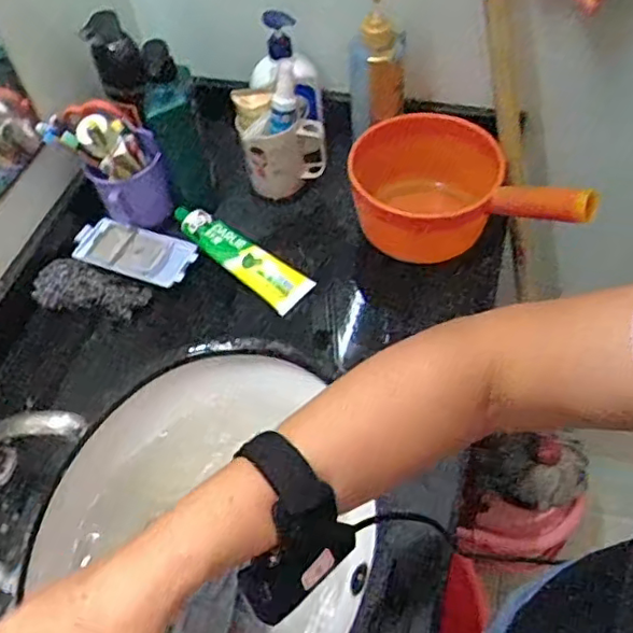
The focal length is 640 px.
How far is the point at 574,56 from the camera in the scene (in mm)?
698

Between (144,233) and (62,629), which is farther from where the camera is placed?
(144,233)

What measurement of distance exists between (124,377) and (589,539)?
999mm

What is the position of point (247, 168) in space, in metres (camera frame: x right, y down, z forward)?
(-0.087, -0.185, 0.798)

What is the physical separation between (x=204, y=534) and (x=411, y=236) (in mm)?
484

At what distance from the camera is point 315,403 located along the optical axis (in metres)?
0.370

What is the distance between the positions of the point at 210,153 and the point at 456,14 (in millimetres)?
320

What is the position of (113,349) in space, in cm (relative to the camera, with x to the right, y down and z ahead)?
(-23.1, 3.7, 72.7)

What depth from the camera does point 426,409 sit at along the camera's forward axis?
0.366m

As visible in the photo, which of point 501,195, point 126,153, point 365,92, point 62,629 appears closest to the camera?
point 62,629

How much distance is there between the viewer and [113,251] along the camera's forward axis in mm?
780

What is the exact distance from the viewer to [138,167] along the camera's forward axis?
0.748 meters

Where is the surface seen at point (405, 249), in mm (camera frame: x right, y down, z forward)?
(103, -78, 743)

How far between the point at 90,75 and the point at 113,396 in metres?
0.373

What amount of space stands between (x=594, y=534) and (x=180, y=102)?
1116 mm

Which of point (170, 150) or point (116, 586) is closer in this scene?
point (116, 586)

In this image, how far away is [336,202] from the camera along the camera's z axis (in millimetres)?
840

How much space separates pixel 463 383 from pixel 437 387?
0.048 ft

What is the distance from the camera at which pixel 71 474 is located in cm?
70.9

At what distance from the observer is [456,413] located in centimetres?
36.7

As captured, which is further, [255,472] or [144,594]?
[255,472]

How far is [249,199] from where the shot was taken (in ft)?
2.681

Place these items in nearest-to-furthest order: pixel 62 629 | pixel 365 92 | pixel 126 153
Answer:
pixel 62 629 < pixel 126 153 < pixel 365 92
